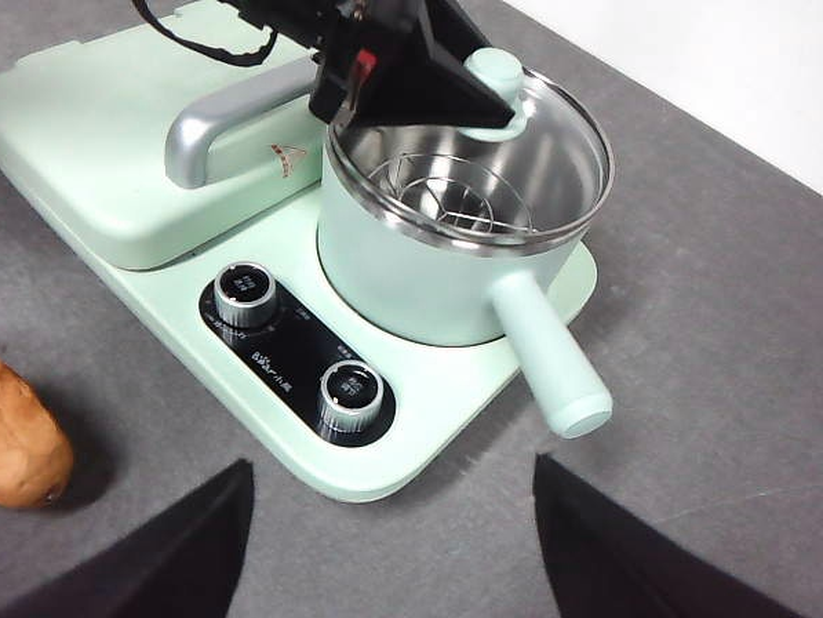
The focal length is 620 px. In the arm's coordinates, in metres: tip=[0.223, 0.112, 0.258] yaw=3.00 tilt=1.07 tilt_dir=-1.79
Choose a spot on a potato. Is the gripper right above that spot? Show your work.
Potato: pixel (6, 447)
Spot straight below the gripper: below the picture
Error right in the picture ≈ -0.162 m
Error up in the picture ≈ 0.091 m
Picture right, in the arm's axes = (cos(yaw), sin(yaw)) = (cos(3.00), sin(3.00)) = (-0.990, 0.141)
Picture up, in the arm's axes = (-sin(yaw), cos(yaw)) = (-0.141, -0.990)
Move = error right × picture right + error up × picture up = -0.162 × (-0.990, 0.141) + 0.091 × (-0.141, -0.990) = (0.148, -0.113) m
Target = tip + move = (0.223, 0.112) + (0.148, -0.113) = (0.371, -0.001) m
Length of the move = √(0.148² + (-0.113)²) = 0.186 m
Lined up (within 0.02 m)? 0.186 ≥ 0.02, so no
